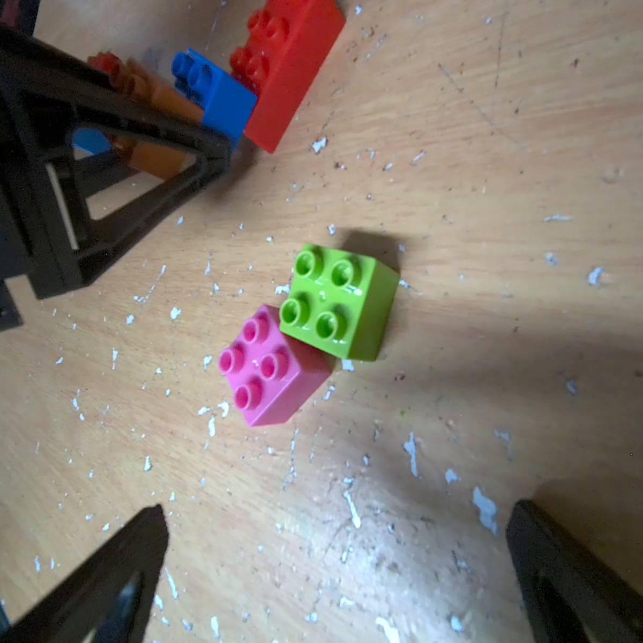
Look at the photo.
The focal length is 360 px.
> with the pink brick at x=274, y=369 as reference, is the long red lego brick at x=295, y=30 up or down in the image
Up.
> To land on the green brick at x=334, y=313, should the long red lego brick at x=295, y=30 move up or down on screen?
Down.
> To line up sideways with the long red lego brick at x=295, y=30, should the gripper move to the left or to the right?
Left.
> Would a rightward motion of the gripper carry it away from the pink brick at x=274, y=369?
Yes.
